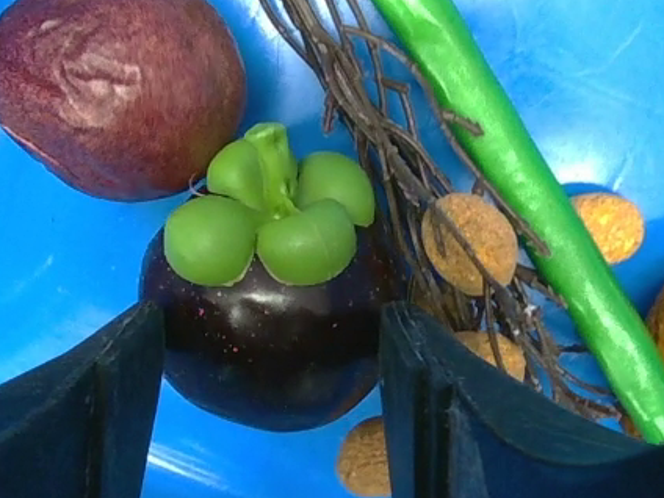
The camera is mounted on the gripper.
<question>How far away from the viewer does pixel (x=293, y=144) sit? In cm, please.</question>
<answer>19.1 cm</answer>
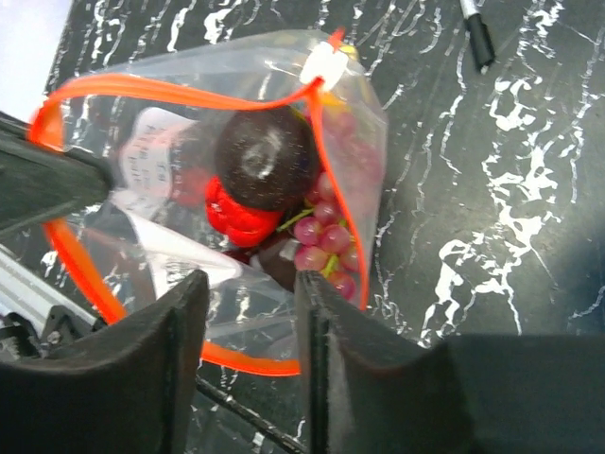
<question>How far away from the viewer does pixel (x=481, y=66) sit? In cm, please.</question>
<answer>33.6 cm</answer>
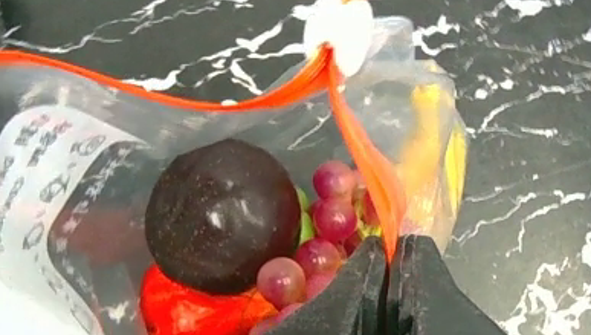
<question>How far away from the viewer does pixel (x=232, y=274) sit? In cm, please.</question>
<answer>25.7 cm</answer>
